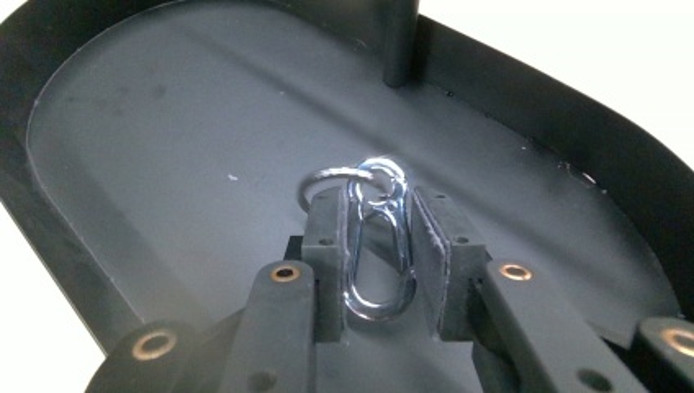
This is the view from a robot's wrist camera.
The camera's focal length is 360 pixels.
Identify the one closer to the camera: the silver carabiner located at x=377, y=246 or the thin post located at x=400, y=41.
the silver carabiner
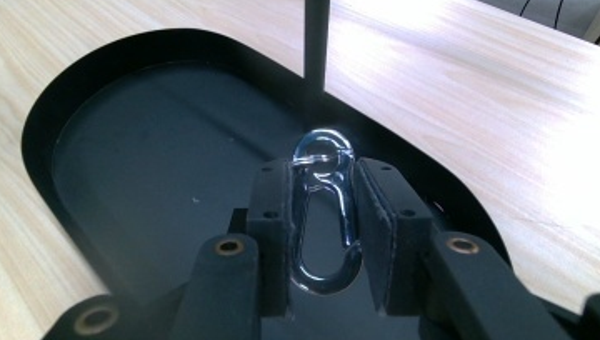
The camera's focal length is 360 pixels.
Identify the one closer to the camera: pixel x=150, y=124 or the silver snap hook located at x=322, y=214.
the silver snap hook located at x=322, y=214
